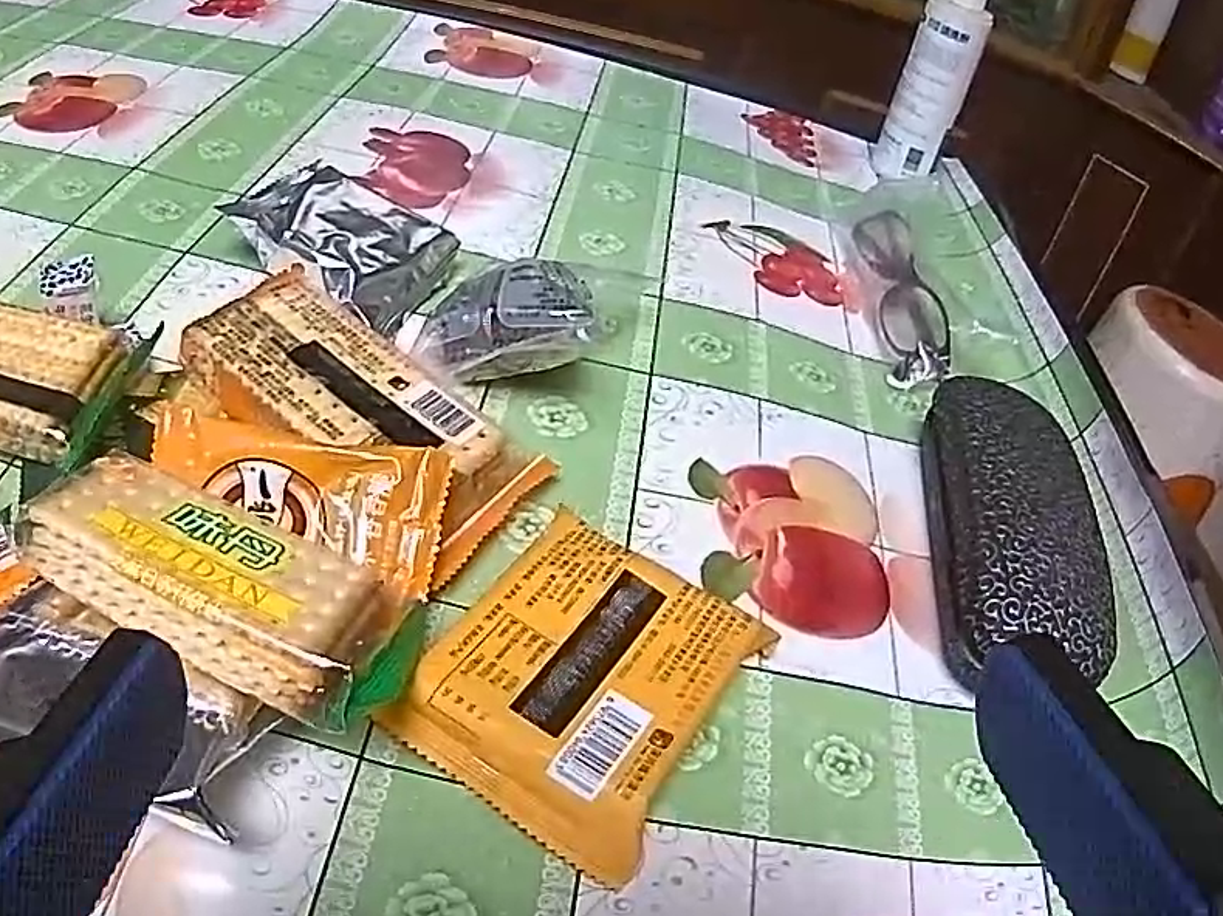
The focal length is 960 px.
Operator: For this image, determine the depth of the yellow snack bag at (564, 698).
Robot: 23.5 cm
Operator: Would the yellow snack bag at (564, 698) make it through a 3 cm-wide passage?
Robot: nope
